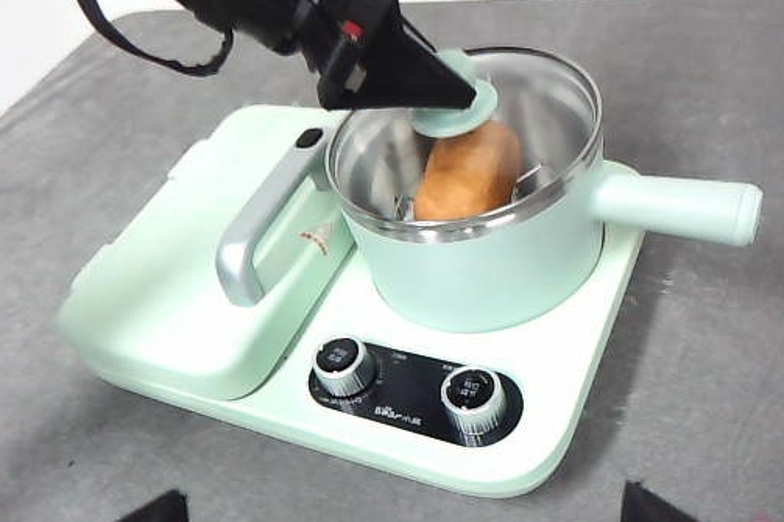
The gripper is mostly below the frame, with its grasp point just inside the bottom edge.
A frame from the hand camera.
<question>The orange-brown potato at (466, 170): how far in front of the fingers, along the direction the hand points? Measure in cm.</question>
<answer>29.7</answer>
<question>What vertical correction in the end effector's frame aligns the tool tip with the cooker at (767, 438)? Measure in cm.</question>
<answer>down by 12.1</answer>
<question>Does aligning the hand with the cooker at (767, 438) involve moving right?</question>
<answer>yep</answer>
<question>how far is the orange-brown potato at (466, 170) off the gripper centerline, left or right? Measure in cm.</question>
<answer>right by 3.5</answer>
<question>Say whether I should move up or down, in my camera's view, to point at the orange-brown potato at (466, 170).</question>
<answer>up</answer>
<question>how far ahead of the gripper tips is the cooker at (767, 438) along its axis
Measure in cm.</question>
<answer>24.4</answer>
